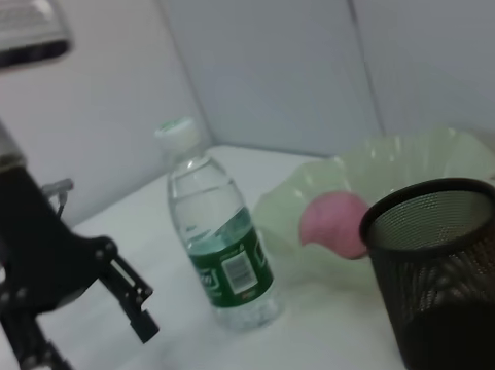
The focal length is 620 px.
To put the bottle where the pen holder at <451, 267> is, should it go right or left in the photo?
right

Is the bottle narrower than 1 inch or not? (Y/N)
N.

